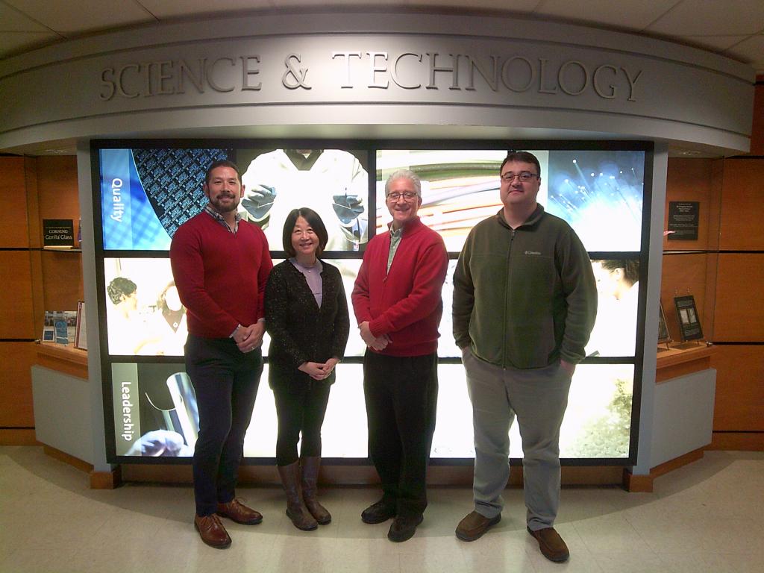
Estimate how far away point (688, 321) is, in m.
3.637
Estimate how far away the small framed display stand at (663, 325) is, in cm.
348.6
